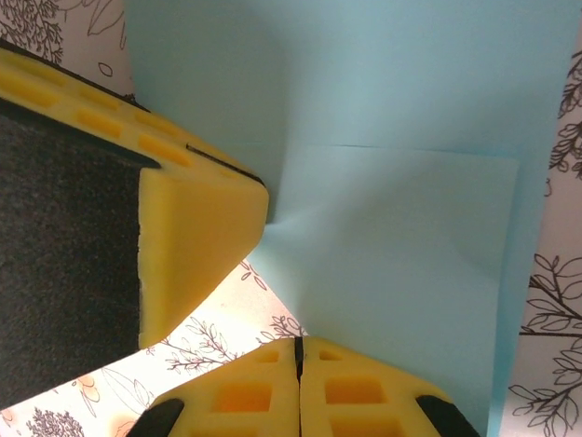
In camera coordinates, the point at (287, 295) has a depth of 0.10 metres.
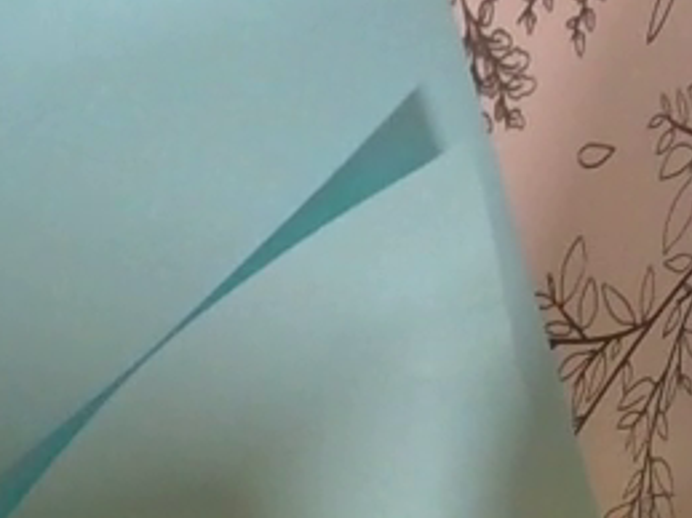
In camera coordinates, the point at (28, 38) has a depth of 0.07 metres.
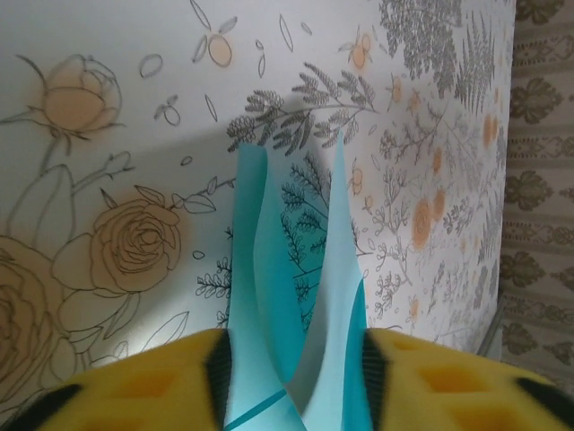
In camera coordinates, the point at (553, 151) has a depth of 0.53 metres.
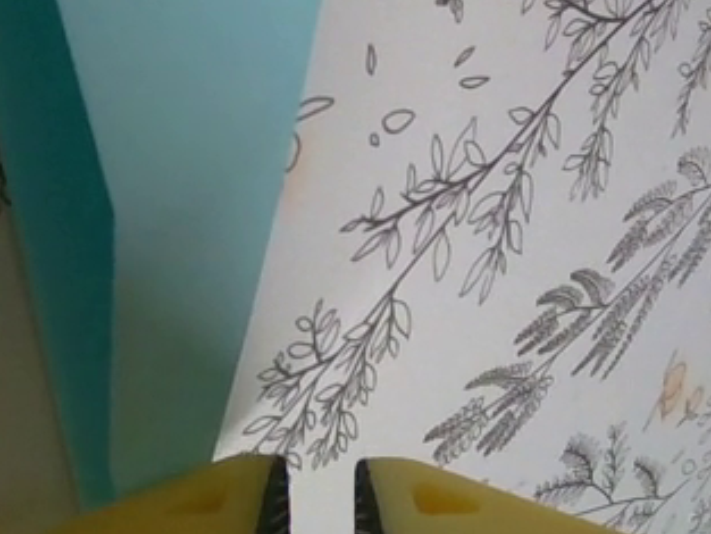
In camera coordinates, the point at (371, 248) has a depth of 0.11 metres.
